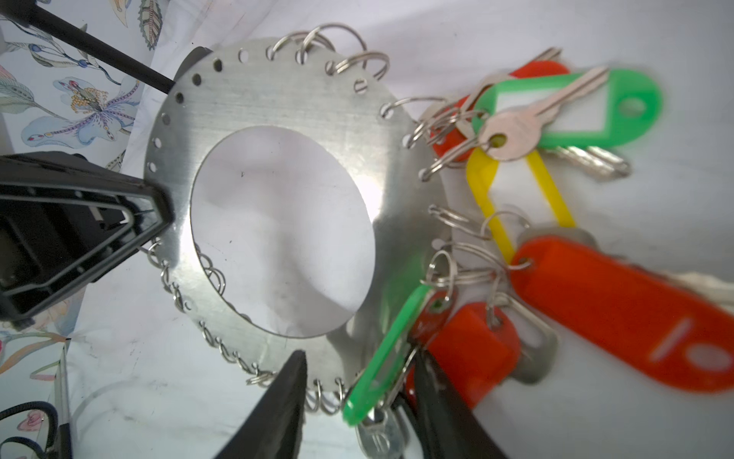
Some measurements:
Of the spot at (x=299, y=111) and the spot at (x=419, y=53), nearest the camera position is the spot at (x=299, y=111).
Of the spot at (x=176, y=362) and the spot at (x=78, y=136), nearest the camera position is the spot at (x=176, y=362).
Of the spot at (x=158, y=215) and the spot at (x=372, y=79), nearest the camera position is the spot at (x=372, y=79).
